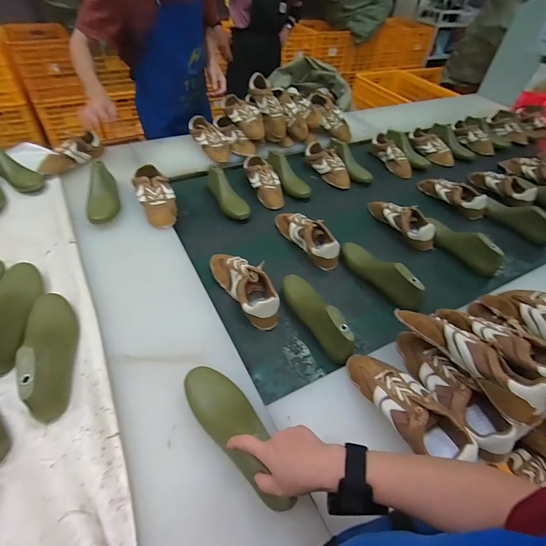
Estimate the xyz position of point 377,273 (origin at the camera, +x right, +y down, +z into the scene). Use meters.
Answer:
(0.260, 0.001, 0.810)

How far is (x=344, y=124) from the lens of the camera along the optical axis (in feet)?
4.282

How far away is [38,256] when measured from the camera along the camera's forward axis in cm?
77.1

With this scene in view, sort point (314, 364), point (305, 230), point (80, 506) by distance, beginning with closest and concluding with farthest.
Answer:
point (80, 506) → point (314, 364) → point (305, 230)

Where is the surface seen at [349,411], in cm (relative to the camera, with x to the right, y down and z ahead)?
(13.3, 24.1, 56.6)

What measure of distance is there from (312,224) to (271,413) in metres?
0.508

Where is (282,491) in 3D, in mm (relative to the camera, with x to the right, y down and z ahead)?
(11, 263, 391)

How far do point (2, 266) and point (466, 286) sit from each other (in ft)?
3.977

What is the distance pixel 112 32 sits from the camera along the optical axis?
3.525ft

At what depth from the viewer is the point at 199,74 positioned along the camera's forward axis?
4.264 feet

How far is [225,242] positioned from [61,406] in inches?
20.70

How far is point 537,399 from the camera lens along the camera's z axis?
0.483 meters

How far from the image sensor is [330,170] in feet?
3.881

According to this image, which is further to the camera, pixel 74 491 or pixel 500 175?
pixel 500 175

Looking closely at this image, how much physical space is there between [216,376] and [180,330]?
0.141 meters

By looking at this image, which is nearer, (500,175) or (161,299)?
(161,299)

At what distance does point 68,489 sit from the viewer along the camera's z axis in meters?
0.460

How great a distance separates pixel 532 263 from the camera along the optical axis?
3.355 feet

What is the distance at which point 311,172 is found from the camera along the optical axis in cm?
124.1

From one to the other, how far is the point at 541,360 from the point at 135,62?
1486mm

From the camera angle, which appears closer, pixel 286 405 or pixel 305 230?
pixel 286 405

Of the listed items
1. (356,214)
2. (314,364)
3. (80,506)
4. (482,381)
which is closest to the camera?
(80,506)

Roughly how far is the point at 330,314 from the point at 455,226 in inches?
31.18
